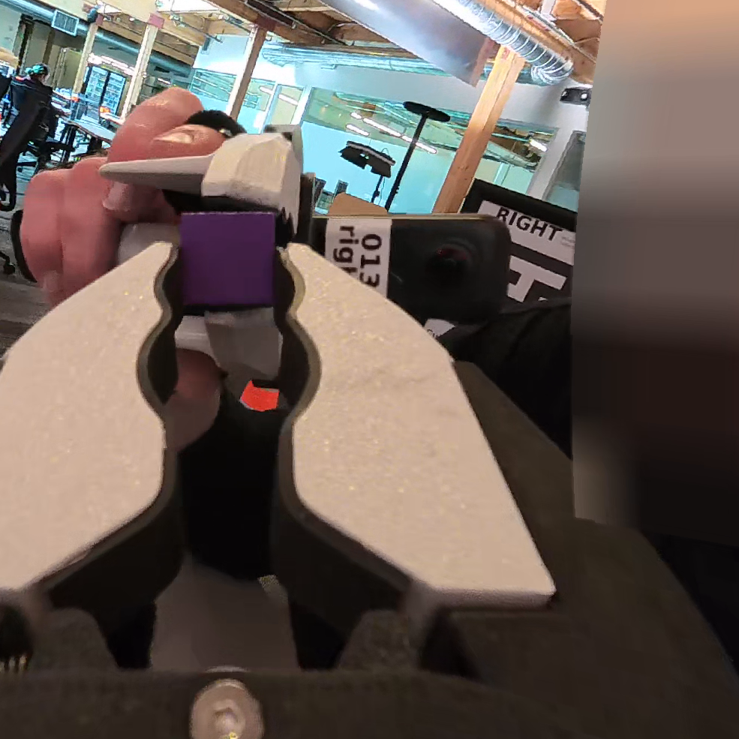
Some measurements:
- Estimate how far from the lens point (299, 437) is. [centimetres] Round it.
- 8 cm.
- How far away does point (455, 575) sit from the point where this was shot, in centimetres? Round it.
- 7 cm.
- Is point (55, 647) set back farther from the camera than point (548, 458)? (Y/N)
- N.
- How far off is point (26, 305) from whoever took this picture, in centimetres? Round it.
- 269 cm.
